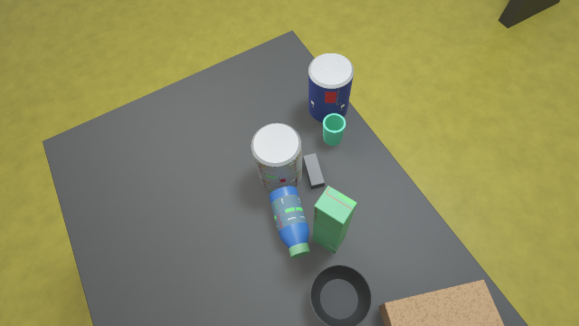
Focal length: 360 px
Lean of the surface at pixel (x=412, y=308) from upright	90°
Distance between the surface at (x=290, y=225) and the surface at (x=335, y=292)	117 millimeters
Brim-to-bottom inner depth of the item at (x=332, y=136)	46 millimeters
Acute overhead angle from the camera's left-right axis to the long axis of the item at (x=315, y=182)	77°
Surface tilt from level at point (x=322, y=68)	0°
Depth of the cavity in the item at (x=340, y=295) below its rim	31 millimeters
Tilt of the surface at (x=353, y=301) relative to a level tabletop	2°
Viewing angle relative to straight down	27°
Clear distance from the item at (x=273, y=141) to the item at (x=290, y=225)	7 millimeters
